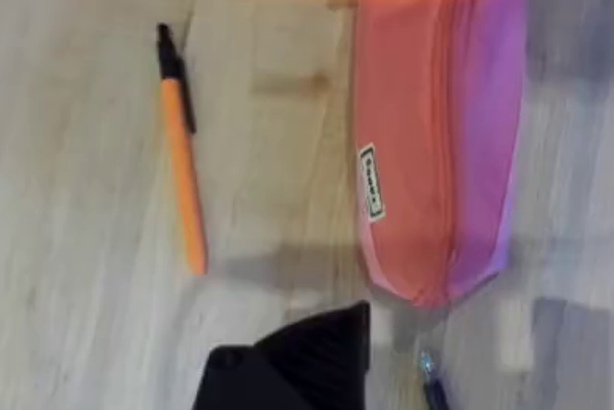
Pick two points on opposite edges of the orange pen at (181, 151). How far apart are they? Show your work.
Actual size: about 13.8 cm
Edge pixels: (170, 36), (194, 272)
Apparent size = sqrt((194 - 170)^2 + (272 - 36)^2) = 237 px
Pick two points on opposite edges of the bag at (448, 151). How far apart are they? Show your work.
Actual size: about 7.8 cm
Edge pixels: (358, 151), (512, 151)
Apparent size = 512 - 358 = 154 px
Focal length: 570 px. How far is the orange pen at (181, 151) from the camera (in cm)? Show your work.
Distance = focal length * actual size / apparent size = 570 * 13.8 / 237 = 33.2 cm
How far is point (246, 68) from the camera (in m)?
0.337
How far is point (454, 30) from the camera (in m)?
0.248
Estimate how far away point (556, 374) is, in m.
0.325
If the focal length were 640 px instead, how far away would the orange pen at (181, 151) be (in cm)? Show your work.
Distance = focal length * actual size / apparent size = 640 * 13.8 / 237 = 37.3 cm
